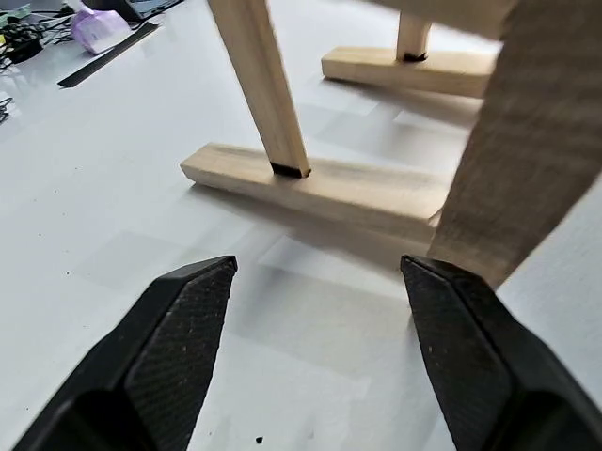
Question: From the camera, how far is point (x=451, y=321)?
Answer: 67 mm

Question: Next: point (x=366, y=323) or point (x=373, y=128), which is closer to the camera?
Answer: point (x=366, y=323)

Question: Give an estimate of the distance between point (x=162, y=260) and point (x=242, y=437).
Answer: 121 mm

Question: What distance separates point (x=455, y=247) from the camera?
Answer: 92 mm

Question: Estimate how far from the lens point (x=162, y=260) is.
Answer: 190 mm

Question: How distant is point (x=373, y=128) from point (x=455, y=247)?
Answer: 178 mm

